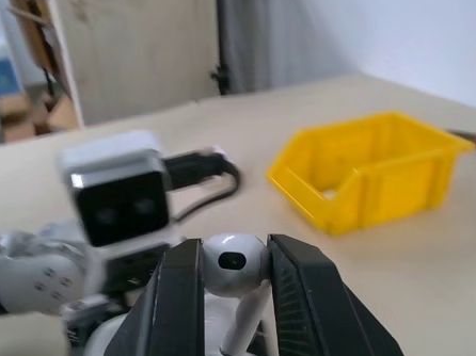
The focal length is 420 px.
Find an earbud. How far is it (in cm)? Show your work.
Position in the image: (236, 257)
Endpoints: (235, 233), (235, 296)
Span in the image = 296 − 233 = 63 px
True span ≈ 1.5 cm
Distance from the camera = focal length × true span ÷ span in the image = 420 × 1.5 ÷ 63 = 10.0 cm
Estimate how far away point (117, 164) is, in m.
0.186
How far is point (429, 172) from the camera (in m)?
0.414
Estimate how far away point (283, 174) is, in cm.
46.4
